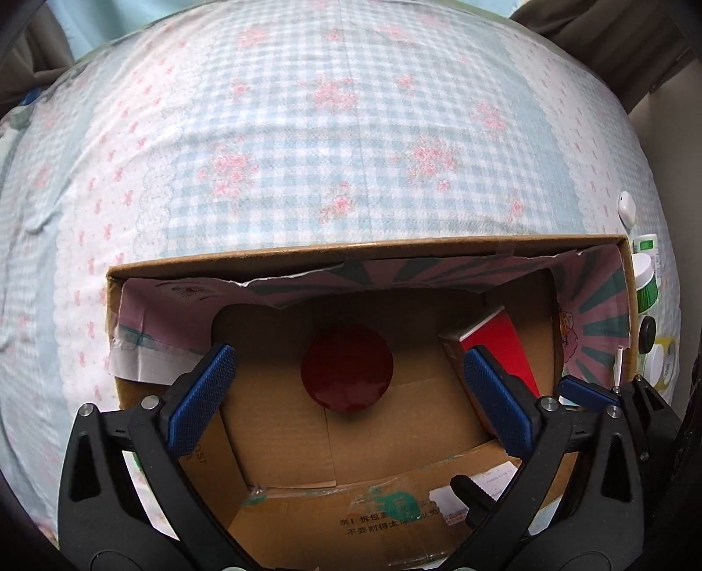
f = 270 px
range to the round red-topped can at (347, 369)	5.6 in
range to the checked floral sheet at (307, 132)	8.0 in
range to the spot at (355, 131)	8.2 in
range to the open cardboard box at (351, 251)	3.7 in
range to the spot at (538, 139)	9.3 in
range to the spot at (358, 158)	8.0 in
